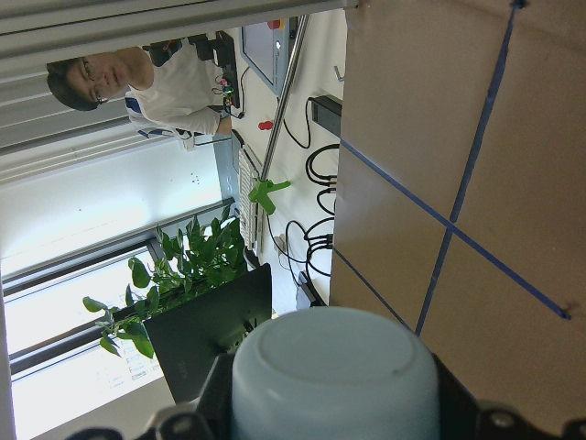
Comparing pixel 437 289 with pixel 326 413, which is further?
pixel 437 289

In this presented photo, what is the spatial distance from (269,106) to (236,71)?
204 millimetres

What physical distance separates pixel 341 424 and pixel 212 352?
1095 mm

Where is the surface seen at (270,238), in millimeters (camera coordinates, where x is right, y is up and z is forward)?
(-79, -61, 1383)

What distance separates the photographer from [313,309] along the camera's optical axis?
141 millimetres

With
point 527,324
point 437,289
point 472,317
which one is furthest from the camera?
point 437,289

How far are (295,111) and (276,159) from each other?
203 mm

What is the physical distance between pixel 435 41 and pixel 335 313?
40.6 cm

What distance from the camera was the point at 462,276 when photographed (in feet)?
1.773

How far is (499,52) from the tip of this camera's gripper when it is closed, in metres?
0.359

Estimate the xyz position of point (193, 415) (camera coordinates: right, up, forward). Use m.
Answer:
(-0.027, -0.051, 0.112)

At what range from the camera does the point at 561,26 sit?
33.7cm

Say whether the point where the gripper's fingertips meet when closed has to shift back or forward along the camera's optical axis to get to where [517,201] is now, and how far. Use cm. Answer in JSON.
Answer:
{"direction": "forward", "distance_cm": 27.0}

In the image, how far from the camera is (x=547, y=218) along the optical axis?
1.336 ft

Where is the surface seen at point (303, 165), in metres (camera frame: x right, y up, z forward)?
(0.020, 0.126, 0.984)

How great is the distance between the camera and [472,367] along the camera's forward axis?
23.16 inches

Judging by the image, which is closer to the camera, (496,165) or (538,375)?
(496,165)

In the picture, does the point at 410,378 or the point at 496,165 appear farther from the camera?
the point at 496,165

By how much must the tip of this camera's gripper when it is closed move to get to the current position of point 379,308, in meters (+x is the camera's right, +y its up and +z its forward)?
(0.139, -0.100, 0.601)

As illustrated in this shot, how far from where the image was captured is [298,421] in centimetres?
10.0

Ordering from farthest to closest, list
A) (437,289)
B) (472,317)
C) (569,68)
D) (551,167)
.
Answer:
(437,289), (472,317), (551,167), (569,68)

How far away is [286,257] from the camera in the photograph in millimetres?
1307

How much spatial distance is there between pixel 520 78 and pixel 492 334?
31.1cm

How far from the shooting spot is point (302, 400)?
101 mm

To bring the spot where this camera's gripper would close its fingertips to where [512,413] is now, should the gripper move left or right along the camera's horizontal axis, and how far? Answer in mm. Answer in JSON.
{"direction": "right", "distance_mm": 43}

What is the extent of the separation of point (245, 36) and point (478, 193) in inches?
27.77

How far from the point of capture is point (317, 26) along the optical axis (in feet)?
2.461
